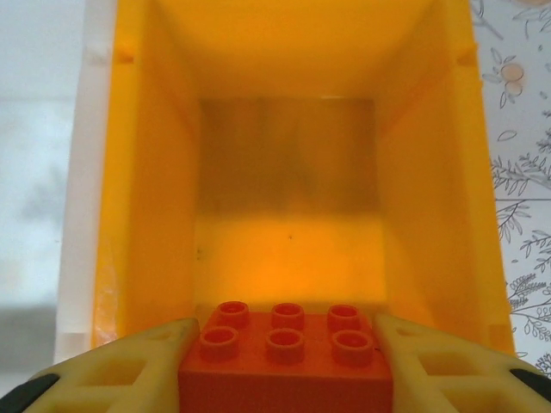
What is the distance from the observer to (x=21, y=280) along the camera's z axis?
0.558 feet

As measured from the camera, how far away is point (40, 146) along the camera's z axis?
18.1cm

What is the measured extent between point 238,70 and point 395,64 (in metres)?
0.07

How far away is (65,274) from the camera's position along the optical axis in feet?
0.32

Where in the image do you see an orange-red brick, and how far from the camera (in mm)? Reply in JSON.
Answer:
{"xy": [284, 366], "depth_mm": 69}

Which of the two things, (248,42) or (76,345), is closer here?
(76,345)

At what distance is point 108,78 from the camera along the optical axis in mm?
106

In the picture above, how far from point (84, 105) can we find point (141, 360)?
3.16 inches

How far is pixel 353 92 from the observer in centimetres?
18.1

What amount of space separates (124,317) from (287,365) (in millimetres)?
52

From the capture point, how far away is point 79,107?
105mm

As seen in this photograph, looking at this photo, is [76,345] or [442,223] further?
[442,223]

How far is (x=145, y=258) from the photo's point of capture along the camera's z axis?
0.11 m

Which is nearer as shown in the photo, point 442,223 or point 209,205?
point 442,223

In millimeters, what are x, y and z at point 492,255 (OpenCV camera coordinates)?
(65, 15, 101)

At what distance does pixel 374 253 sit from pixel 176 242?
0.320 feet

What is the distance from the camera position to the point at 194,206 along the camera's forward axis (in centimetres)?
16.9

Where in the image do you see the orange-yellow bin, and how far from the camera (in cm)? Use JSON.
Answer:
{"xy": [142, 172], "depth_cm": 10.9}

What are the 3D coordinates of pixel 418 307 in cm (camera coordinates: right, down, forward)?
(5.7, 4.1, 13.6)
